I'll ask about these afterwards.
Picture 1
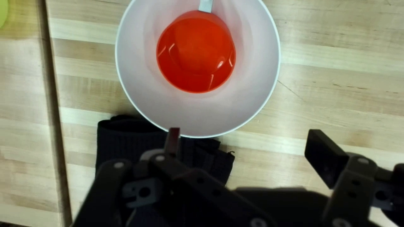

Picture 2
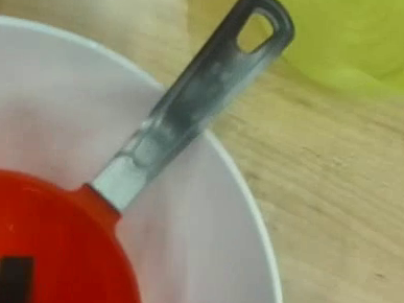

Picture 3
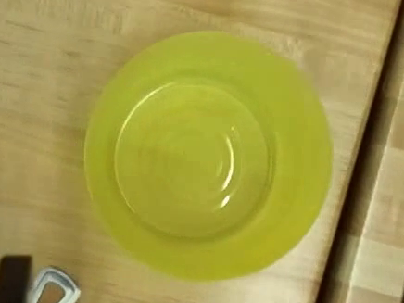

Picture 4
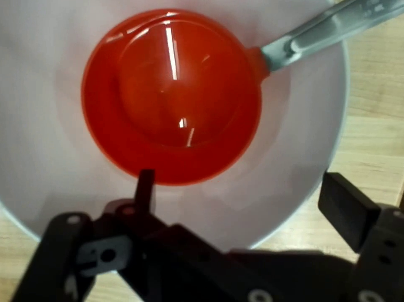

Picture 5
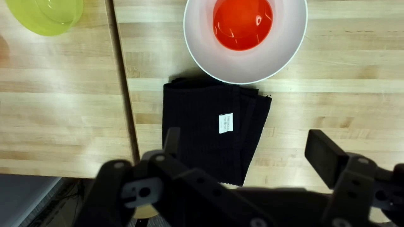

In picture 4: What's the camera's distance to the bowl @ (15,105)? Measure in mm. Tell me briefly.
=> Roughly 158 millimetres.
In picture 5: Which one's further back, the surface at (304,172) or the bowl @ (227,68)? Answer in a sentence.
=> It would be the surface at (304,172).
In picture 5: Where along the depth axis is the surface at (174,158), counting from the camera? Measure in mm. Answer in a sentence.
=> It's roughly 117 millimetres from the lens.
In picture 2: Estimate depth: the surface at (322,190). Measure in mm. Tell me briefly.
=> Around 329 millimetres.
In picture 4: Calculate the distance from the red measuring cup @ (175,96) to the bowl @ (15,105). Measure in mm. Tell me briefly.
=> Looks like 93 millimetres.
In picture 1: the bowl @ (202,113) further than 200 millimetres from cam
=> yes
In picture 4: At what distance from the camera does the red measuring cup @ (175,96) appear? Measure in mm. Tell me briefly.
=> 202 millimetres.
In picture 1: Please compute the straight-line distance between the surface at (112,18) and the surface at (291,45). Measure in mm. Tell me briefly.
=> Approximately 240 millimetres.
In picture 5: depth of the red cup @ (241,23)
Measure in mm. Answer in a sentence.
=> It's about 368 millimetres away.
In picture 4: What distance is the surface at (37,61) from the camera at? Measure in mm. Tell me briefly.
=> Approximately 164 millimetres.
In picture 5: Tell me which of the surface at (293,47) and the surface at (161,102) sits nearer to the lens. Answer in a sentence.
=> The surface at (293,47) is nearer the lens.
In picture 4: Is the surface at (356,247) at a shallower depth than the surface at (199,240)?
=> no
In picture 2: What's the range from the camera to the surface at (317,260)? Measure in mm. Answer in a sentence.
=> The surface at (317,260) sits about 322 millimetres away.
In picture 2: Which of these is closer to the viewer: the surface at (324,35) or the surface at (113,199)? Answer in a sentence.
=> That's the surface at (113,199).
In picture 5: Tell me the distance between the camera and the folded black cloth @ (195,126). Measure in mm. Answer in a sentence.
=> It's roughly 447 millimetres from the lens.
